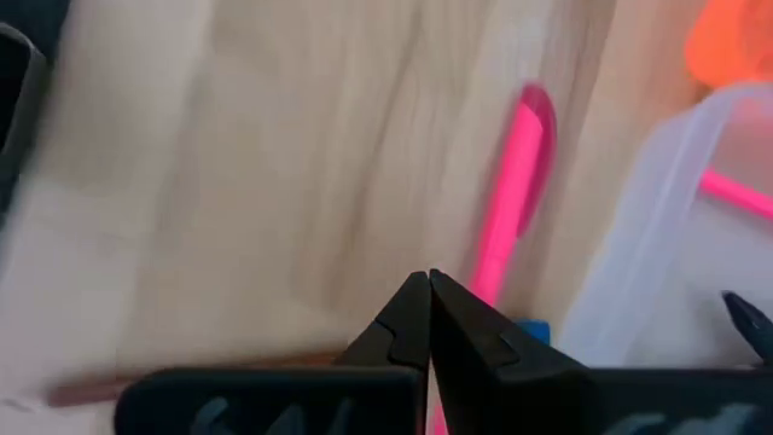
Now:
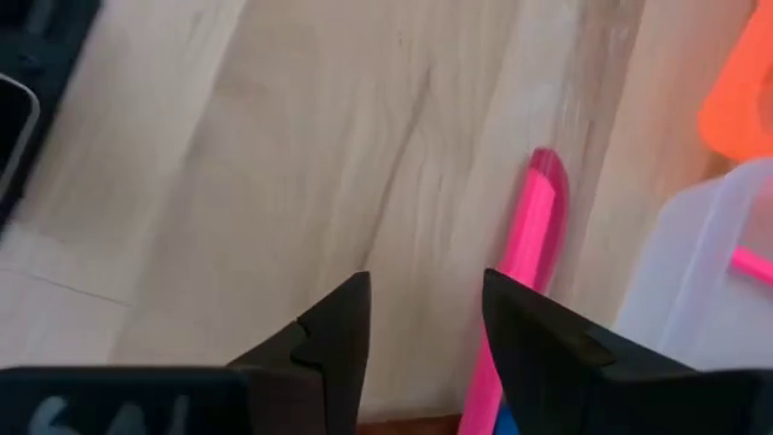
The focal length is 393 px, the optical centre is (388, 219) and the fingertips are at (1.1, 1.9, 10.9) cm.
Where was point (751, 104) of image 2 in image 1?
[735, 30]
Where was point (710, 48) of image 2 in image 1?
out of view
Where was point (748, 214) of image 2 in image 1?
[718, 141]
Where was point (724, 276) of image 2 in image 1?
[692, 202]
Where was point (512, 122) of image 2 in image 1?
[502, 57]
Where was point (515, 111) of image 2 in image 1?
[504, 45]
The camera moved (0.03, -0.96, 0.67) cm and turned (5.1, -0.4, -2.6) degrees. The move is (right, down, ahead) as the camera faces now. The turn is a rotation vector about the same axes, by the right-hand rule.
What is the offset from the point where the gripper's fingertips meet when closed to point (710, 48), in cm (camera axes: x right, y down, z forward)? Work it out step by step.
In image 1: out of view, so can't triangulate
Estimated depth: about 14.7 cm
Right of the camera: about 12.2 cm
Down from the camera: about -6.4 cm
Offset = (right, down, depth) - fingertips = (12.2, -6.4, 14.7) - (1.1, 1.9, 10.9) = (11.1, -8.3, 3.8) cm
Would the fingertips close on that exact spot? no
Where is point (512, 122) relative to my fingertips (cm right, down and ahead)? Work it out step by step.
In image 1: (502, 57)
Lens distortion: small
Without the rotation = (502, 57) rotated by (-5.1, 0.4, 2.6) degrees = (508, 101)
Parallax in y = 101 - 122 = -21 px
Pixels from centre = 101 - 219 = -118 px
Depth = (focal length * move down - pixels from centre * move ahead) / parallax = (393 * (-0.96) - (-118) * 0.67) / (-21) = (-377.28 - (-79.06)) / (-21) = -298.22 / (-21) = 14.2 cm
Right of the camera = (x - centre x) * depth / focal length = (512 - 388) * 14.2 / 393 = 4.5 cm
Down from the camera = (y - centre y) * depth / focal length = (122 - 219) * 14.2 / 393 = -3.5 cm
Offset = (right, down, depth) - fingertips = (4.5, -3.5, 14.2) - (1.1, 1.9, 10.9) = (3.4, -5.4, 3.3) cm
Would the fingertips close on that exact spot? no
